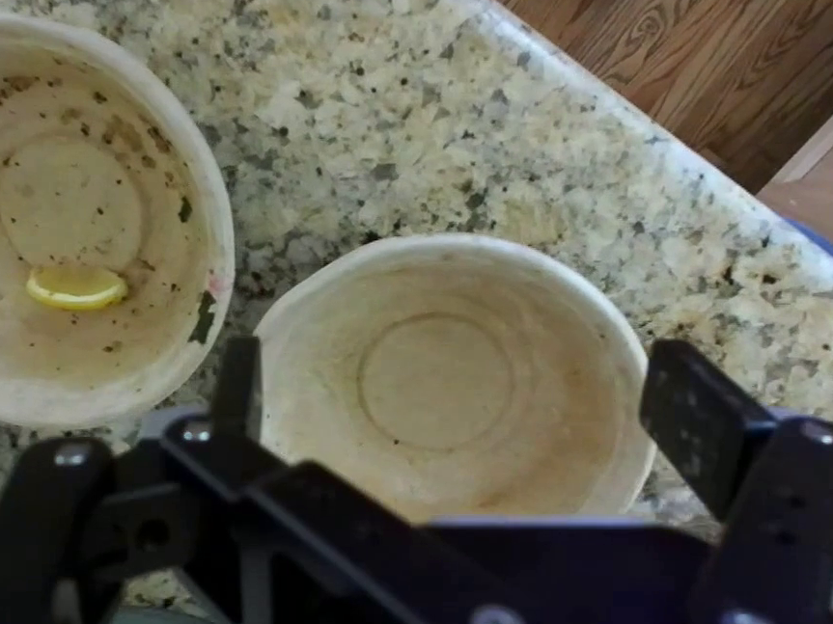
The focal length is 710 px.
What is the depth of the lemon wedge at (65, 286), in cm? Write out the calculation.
Real size: about 5.8 cm
Edges: (25, 285), (128, 290)
Apparent size = sqrt((128 - 25)^2 + (290 - 285)^2) = 103 px
Distance from the camera = focal length * real size / apparent size = 710 * 5.8 / 103 = 40.0 cm
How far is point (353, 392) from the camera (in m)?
0.41
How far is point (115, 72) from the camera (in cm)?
31.6
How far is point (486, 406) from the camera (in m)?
0.41
